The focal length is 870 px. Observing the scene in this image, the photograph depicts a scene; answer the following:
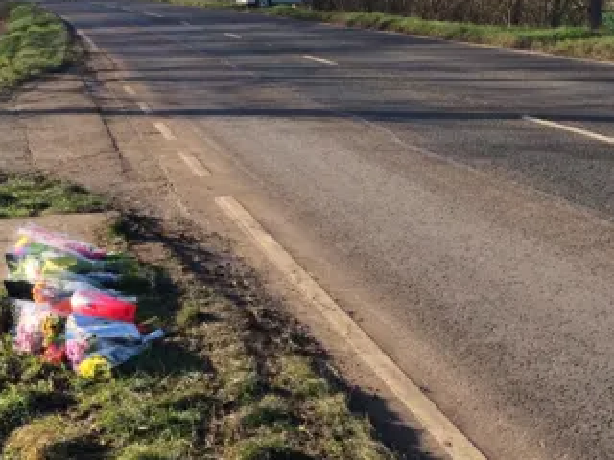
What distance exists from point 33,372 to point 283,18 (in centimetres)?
3173

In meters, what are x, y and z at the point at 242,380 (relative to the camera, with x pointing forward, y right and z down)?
(3.85, -0.29, 0.68)

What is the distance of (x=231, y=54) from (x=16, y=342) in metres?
16.3

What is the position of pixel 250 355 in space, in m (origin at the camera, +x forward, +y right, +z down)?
(4.17, -0.28, 0.61)

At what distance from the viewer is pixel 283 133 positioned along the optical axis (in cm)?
1011

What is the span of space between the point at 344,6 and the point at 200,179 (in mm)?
29976

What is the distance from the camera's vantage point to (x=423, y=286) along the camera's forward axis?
5251 mm

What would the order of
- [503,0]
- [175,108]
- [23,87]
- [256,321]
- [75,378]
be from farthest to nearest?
[503,0], [23,87], [175,108], [256,321], [75,378]

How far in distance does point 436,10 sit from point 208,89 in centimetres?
1790

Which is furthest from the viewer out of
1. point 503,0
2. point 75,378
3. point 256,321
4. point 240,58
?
point 503,0

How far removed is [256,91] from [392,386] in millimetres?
10268

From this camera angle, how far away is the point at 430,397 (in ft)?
12.9

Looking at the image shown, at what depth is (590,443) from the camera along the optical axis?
11.6ft

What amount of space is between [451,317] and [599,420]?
4.05 feet

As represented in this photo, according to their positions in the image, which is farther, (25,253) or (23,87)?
(23,87)

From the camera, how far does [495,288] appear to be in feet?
17.0

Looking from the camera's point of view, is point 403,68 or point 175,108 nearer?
point 175,108

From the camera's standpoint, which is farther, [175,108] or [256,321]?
[175,108]

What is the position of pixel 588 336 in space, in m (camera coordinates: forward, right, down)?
(4.50, 1.42, 0.55)

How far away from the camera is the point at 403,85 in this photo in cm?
1393

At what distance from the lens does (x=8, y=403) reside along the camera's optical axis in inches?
142

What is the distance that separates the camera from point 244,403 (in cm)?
367

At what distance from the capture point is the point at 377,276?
17.8 feet
